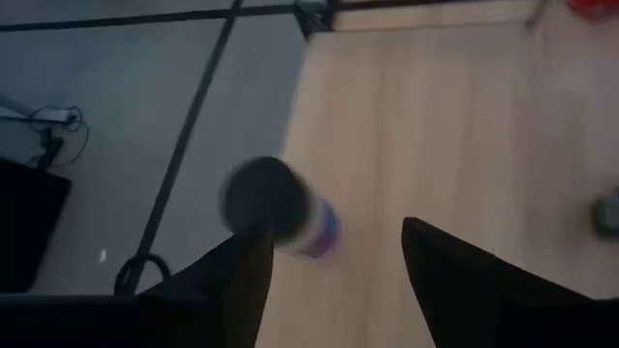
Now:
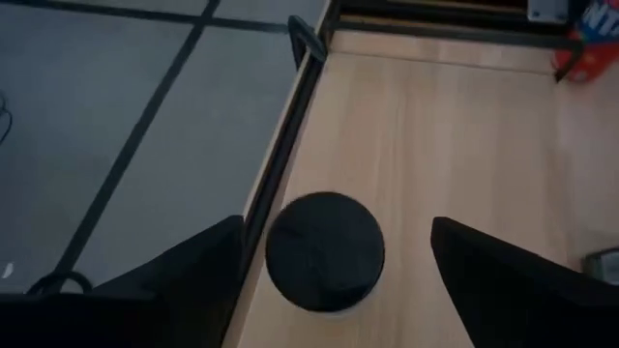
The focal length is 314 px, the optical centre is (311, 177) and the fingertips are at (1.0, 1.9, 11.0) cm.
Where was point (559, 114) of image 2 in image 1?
[528, 62]
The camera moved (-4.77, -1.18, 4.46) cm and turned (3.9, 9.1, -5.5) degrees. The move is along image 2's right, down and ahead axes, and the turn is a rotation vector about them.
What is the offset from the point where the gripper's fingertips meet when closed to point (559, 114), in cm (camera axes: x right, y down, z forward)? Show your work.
In image 1: (528, 62)
Lens distortion: small
Without the rotation = (528, 62) rotated by (-3.9, -9.1, 5.5) degrees = (466, 111)
Shift in x = 466 − 559 = -93 px
Pixels from centre = 466 − 311 = 155 px
Depth = (focal length × move right − pixels from centre × move ahead) ÷ shift = (314 × (-4.77) − 155 × 4.46) ÷ (-93) = (-1497.78 − 691.3) ÷ (-93) = -2189.08 ÷ (-93) = 23.5 cm
Right of the camera ≈ 18.8 cm
Down from the camera ≈ -4.8 cm
From the fingertips = (right, down, depth) − fingertips = (18.8, -4.8, 23.5) − (1.0, 1.9, 11.0) = (17.8, -6.7, 12.5) cm
Between the fingers? no
